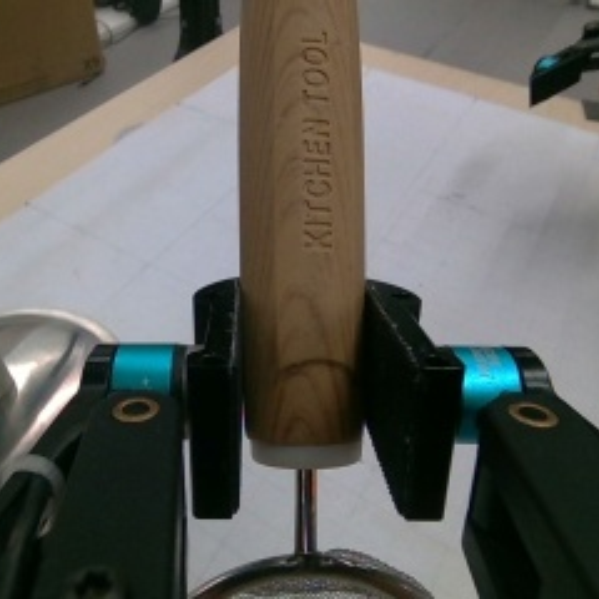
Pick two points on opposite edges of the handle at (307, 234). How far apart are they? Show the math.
Physical span ~ 2.1 cm
Endpoints: (240, 234), (363, 234)
Span in the image = 363 - 240 = 123 px
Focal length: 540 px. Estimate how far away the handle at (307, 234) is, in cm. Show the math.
Depth = focal length * physical span / span in the image = 540 * 2.1 / 123 = 9.2 cm
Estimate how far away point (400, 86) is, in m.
0.602
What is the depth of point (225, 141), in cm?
51.5
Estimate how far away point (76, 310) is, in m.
0.366
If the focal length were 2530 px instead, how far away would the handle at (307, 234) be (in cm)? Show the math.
Depth = focal length * physical span / span in the image = 2530 * 2.1 / 123 = 43.2 cm
